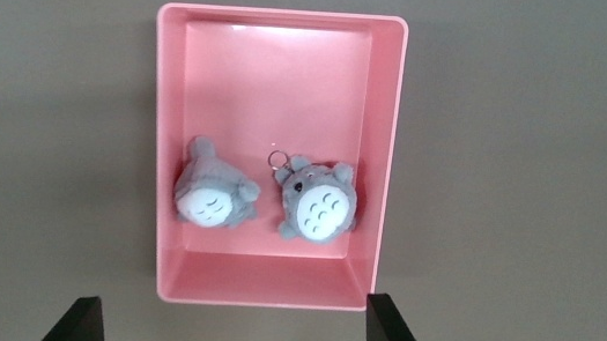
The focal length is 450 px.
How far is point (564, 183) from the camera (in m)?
0.57
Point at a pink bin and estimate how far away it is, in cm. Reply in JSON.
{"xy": [259, 80], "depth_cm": 53.8}
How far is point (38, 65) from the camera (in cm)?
53.1
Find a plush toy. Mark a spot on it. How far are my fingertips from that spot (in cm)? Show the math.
Where the fingertips would meet: at (234, 302), depth: about 16.4 cm
Plush toy: at (213, 194), depth: about 49.2 cm
Forward = object depth - fingertip depth = 49.2 - 16.4 = 32.8 cm
Right of the fingertips: about -4.5 cm
Down from the fingertips: about 0.1 cm
Total distance = sqrt(forward^2 + right^2 + down^2) = sqrt(32.8^2 + (-4.5)^2 + 0.1^2) = 33.1 cm
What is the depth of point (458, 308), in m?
0.61
